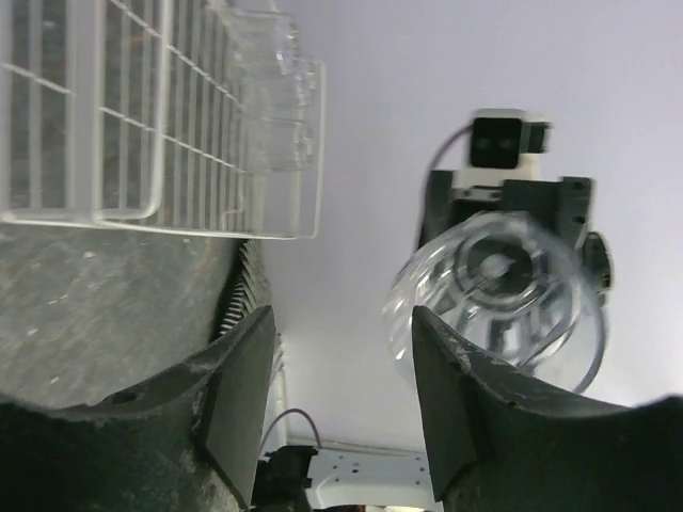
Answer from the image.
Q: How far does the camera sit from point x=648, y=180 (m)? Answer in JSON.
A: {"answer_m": 0.663}
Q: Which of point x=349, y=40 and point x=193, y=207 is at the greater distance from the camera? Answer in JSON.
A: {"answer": "point x=349, y=40"}
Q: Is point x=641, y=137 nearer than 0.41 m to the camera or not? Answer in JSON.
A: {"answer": false}
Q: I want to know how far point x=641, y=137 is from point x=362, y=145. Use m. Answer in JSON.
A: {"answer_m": 0.441}
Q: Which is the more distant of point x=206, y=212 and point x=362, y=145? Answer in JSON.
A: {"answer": "point x=362, y=145"}
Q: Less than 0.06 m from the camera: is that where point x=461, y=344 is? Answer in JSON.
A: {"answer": false}
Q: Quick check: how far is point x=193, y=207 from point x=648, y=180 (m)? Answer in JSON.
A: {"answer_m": 0.694}
